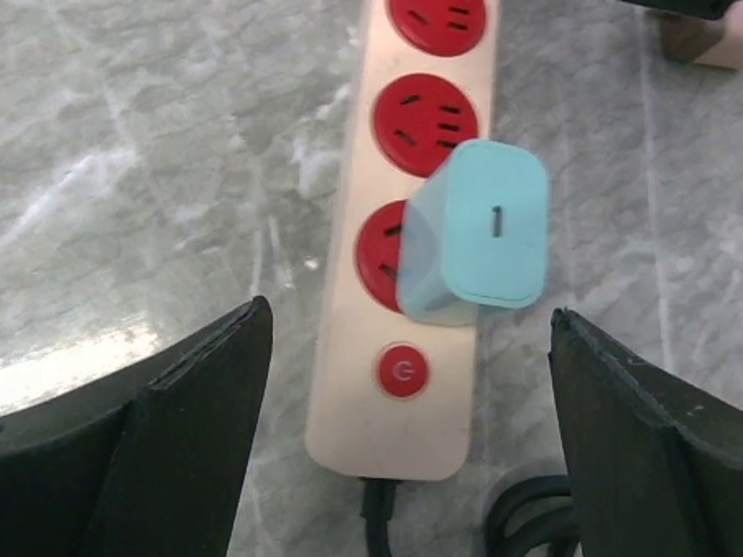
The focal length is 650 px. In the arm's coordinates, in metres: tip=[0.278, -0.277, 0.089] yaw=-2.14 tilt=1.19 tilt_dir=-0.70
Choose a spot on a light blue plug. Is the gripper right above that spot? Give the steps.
Light blue plug: pixel (479, 232)
Going straight down, the gripper lands at: (367, 345)
Error right in the image ≈ 0.017 m
Error up in the image ≈ 0.023 m
Image right, in the arm's axes = (cos(yaw), sin(yaw)) = (cos(-2.14), sin(-2.14)) = (-0.539, -0.842)
Image up, in the arm's axes = (-sin(yaw), cos(yaw)) = (0.842, -0.539)
Move = error right × image right + error up × image up = 0.017 × (-0.539, -0.842) + 0.023 × (0.842, -0.539) = (0.010, -0.027) m
Target = tip + move = (0.278, -0.277) + (0.010, -0.027) = (0.288, -0.304) m
Length of the move = √(0.010² + (-0.027)²) = 0.029 m
Lined up (within 0.02 m)? 0.029 ≥ 0.02, so no
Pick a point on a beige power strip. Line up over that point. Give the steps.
Beige power strip: pixel (401, 179)
Going straight down, the gripper lands at: (367, 345)
Error right in the image ≈ 0.008 m
Error up in the image ≈ 0.053 m
Image right, in the arm's axes = (cos(yaw), sin(yaw)) = (cos(-2.14), sin(-2.14)) = (-0.539, -0.842)
Image up, in the arm's axes = (-sin(yaw), cos(yaw)) = (0.842, -0.539)
Move = error right × image right + error up × image up = 0.008 × (-0.539, -0.842) + 0.053 × (0.842, -0.539) = (0.040, -0.035) m
Target = tip + move = (0.278, -0.277) + (0.040, -0.035) = (0.318, -0.312) m
Length of the move = √(0.040² + (-0.035)²) = 0.053 m
Lined up before moving (within 0.02 m)? 0.053 ≥ 0.02, so no
